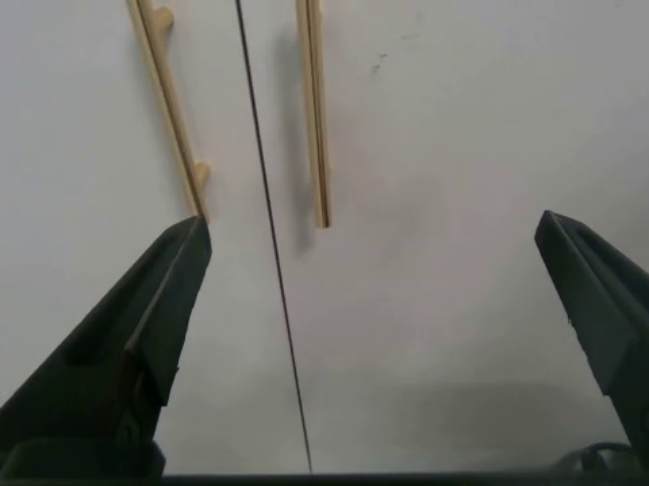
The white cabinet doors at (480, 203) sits 29.1 cm from the camera.
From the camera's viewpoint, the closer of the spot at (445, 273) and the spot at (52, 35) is the spot at (52, 35).
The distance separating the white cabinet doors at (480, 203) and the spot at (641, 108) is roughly 10.5 cm.
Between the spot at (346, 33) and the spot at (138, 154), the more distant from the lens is the spot at (138, 154).
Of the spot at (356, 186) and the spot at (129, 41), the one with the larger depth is the spot at (356, 186).
